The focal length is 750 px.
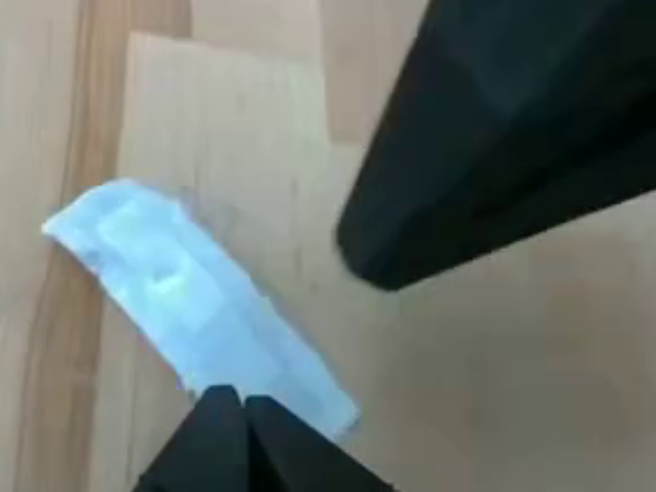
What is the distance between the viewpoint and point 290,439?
0.088 metres

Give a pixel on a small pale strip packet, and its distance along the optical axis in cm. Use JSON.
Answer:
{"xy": [195, 312], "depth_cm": 12.7}

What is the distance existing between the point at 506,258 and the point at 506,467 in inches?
1.75

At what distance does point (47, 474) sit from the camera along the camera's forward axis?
105 millimetres

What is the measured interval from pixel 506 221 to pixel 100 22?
91 millimetres

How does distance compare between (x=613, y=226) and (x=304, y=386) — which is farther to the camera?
(x=613, y=226)

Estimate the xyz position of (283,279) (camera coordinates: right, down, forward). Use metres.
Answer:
(-0.008, 0.006, 0.139)

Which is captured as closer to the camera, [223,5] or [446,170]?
[446,170]

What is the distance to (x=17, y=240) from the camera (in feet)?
0.399

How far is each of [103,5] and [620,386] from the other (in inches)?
5.09

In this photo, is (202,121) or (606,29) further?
(202,121)

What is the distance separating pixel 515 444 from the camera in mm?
141

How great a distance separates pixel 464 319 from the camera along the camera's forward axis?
0.493 feet

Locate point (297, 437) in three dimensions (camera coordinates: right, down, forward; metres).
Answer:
(-0.004, 0.023, 0.089)

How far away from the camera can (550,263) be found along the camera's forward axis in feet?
0.547

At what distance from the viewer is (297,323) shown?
136mm

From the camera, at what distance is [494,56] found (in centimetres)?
9.9
